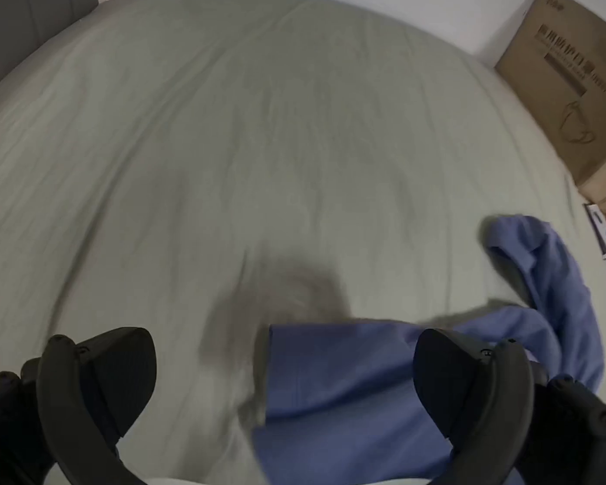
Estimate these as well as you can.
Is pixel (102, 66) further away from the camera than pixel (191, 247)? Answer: yes
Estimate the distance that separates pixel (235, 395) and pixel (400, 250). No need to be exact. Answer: 14 centimetres
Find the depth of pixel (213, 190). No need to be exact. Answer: 16 centimetres
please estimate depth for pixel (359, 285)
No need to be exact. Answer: 15 centimetres
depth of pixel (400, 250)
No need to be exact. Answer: 17 centimetres
